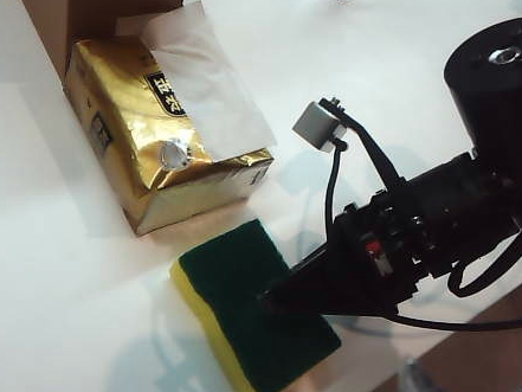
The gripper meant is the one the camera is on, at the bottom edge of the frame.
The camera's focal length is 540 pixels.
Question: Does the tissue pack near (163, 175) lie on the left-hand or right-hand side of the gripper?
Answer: left

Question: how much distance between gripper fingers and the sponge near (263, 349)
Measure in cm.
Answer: about 24.9 cm

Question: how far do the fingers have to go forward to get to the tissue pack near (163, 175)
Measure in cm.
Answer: about 23.2 cm

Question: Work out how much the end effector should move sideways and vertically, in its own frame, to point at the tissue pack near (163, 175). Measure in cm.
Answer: 4.4 cm to the left and 9.1 cm down

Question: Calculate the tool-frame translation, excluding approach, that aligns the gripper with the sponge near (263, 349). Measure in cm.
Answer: 2.0 cm to the right and 17.9 cm down

